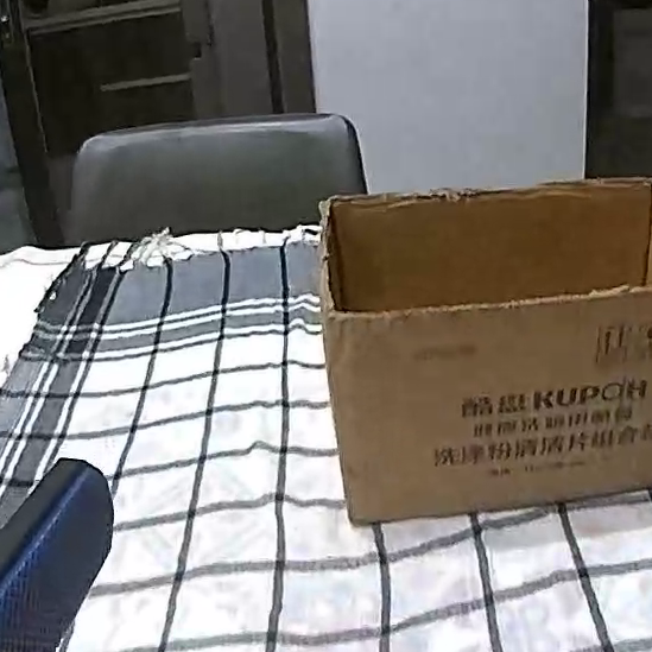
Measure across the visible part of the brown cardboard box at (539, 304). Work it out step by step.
True size ≈ 20.0 cm
Edge pixels: (531, 188), (553, 499)
Apparent size = sqrt((553 - 531)^2 + (499 - 188)^2) = 312 px
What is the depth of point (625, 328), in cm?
35.9
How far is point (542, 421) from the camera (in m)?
0.384
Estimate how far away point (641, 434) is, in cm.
39.7
